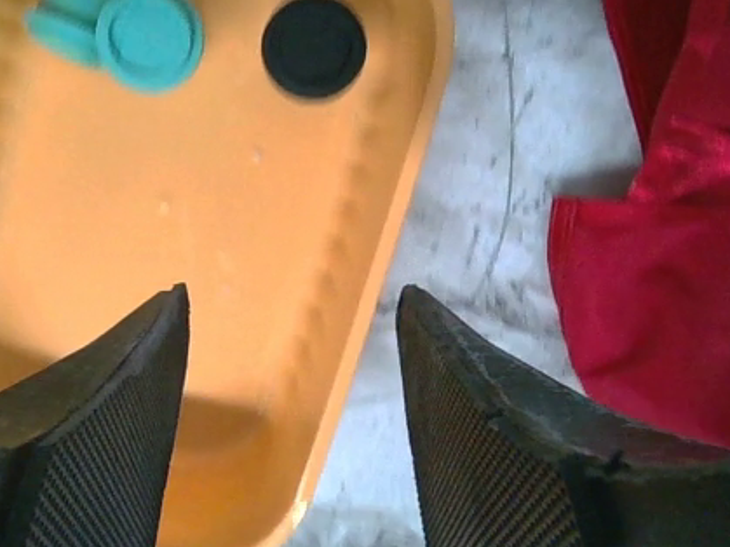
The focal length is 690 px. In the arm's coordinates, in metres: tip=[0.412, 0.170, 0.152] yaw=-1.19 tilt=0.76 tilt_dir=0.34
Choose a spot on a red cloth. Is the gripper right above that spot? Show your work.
Red cloth: at (704, 284)
Going straight down, the gripper lands at: (279, 233)
Gap right in the image ≈ 0.170 m
Gap up in the image ≈ -0.020 m
Image right, in the arm's axes = (cos(yaw), sin(yaw)) = (cos(-1.19), sin(-1.19)) = (0.372, -0.928)
Image up, in the arm's axes = (-sin(yaw), cos(yaw)) = (0.928, 0.372)
Move = gap right × image right + gap up × image up = 0.170 × (0.372, -0.928) + (-0.020) × (0.928, 0.372) = (0.045, -0.165) m
Target = tip + move = (0.412, 0.170) + (0.045, -0.165) = (0.457, 0.005) m
Distance to move = √(0.045² + (-0.165)²) = 0.171 m
Lined up (within 0.02 m)? 0.171 ≥ 0.02, so no
